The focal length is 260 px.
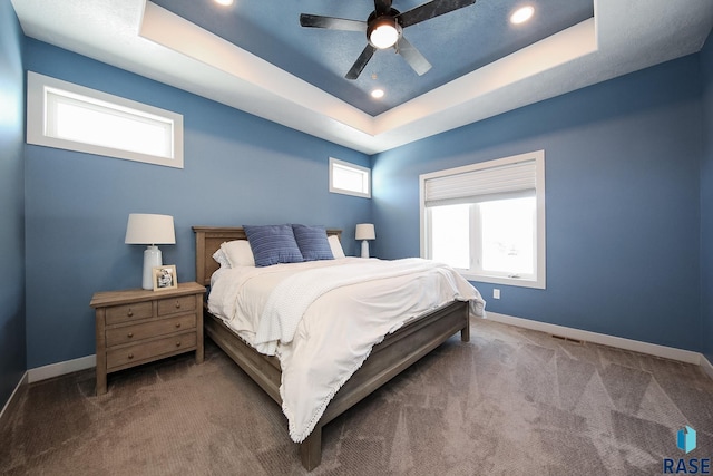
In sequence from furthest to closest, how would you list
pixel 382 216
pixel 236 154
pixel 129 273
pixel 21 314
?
1. pixel 382 216
2. pixel 236 154
3. pixel 129 273
4. pixel 21 314

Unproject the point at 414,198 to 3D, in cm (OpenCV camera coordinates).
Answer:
(95, -63, 413)

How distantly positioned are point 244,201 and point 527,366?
11.1 feet

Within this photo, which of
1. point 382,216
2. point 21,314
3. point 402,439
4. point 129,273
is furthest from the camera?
point 382,216

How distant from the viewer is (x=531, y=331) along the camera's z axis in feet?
9.64

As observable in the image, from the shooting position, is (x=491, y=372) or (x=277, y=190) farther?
(x=277, y=190)

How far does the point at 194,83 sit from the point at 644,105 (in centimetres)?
436

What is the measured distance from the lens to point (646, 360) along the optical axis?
225 centimetres

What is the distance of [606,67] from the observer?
2373 mm

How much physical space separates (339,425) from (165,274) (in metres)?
1.89

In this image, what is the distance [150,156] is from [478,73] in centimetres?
353

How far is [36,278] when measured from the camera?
6.57 ft

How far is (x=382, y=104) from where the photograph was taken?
3605 millimetres

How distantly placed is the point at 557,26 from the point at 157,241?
3.93 meters

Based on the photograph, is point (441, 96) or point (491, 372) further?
point (441, 96)

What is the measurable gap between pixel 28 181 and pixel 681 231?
543 cm

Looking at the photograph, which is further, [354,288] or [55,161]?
[55,161]

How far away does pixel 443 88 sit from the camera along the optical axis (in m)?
3.13

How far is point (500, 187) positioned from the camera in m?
3.26

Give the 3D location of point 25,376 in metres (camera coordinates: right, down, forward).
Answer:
(-2.48, 1.03, 1.92)

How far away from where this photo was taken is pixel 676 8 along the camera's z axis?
1.78 m

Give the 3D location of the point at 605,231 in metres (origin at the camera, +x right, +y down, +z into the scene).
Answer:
(2.52, -0.07, 2.59)

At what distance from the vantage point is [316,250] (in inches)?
121
